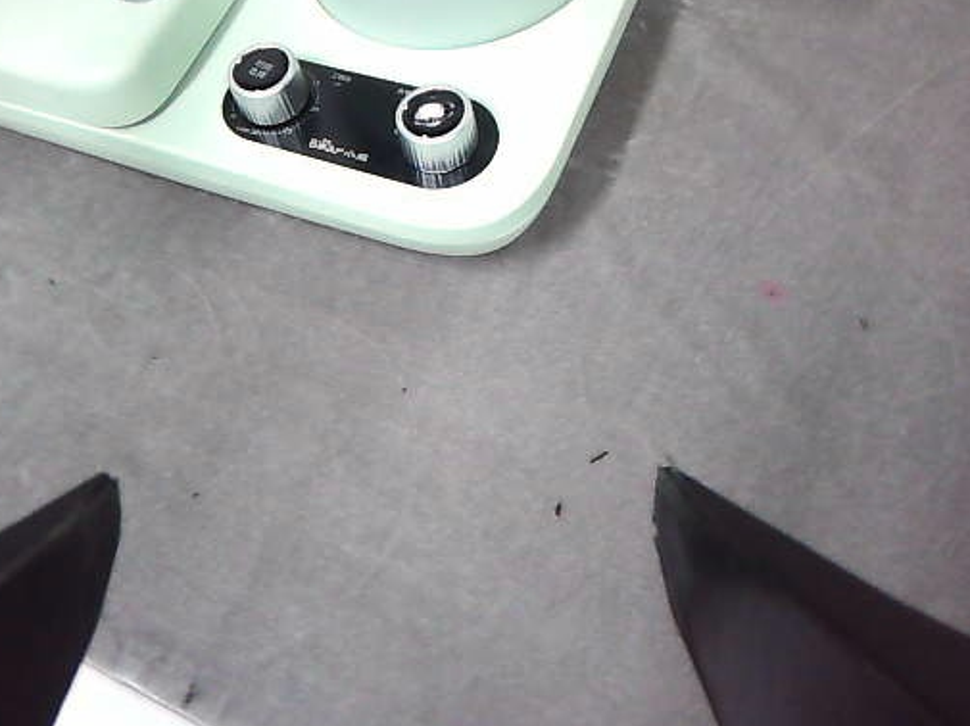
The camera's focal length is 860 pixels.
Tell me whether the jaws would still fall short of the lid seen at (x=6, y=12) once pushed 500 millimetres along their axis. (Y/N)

N.

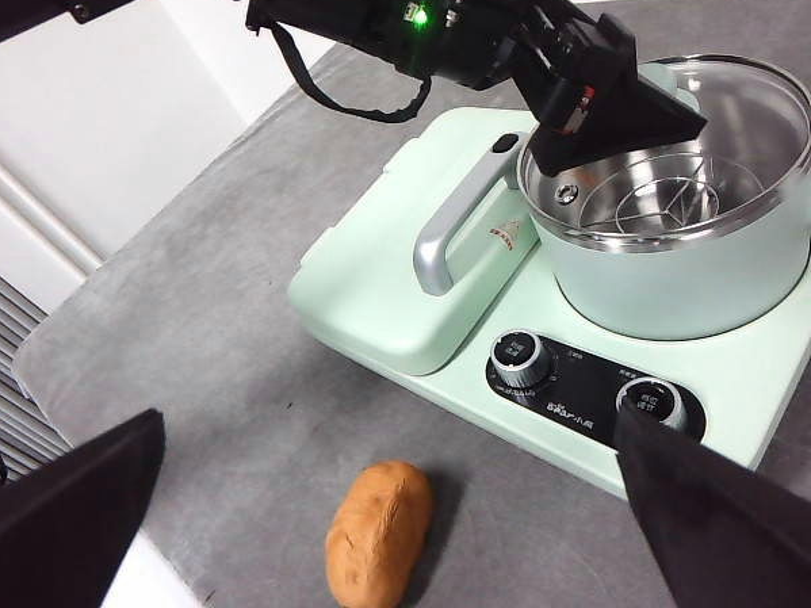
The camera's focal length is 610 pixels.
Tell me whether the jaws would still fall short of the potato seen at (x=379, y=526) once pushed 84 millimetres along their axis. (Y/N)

Y.

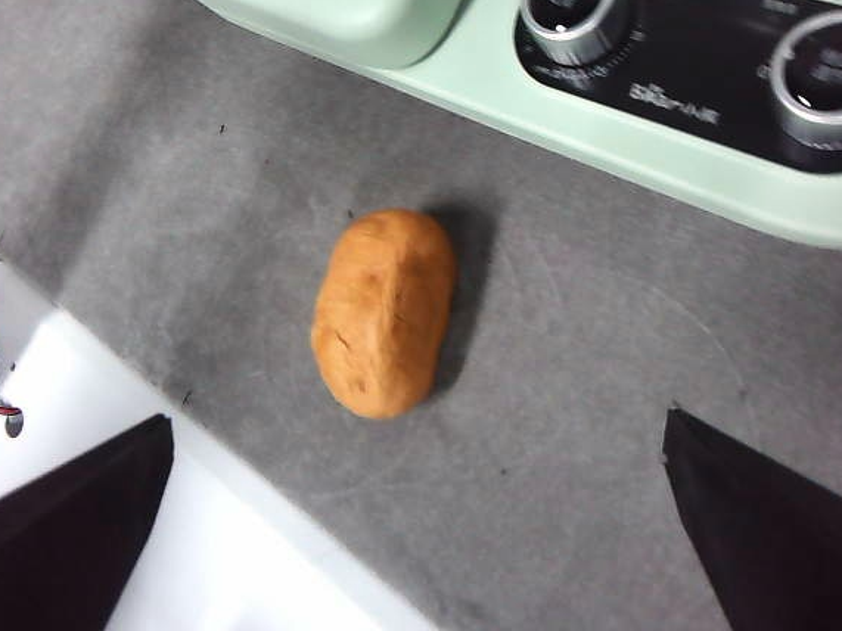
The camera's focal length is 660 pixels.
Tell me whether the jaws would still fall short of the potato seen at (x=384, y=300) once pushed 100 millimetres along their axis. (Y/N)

Y.

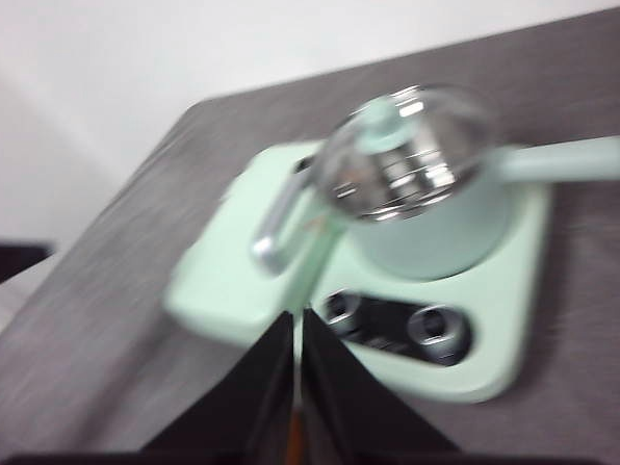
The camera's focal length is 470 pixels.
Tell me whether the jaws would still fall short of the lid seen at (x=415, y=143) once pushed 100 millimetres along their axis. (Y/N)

Y.

